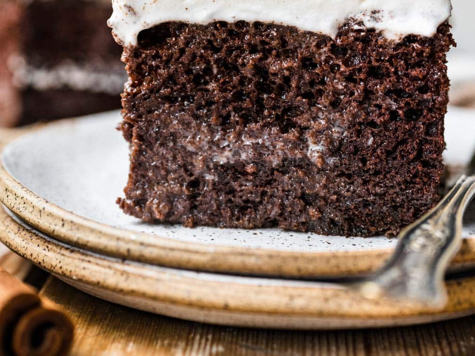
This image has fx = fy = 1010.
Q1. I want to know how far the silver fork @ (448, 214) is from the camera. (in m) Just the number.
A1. 0.197

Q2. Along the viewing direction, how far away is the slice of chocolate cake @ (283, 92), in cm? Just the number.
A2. 22.4

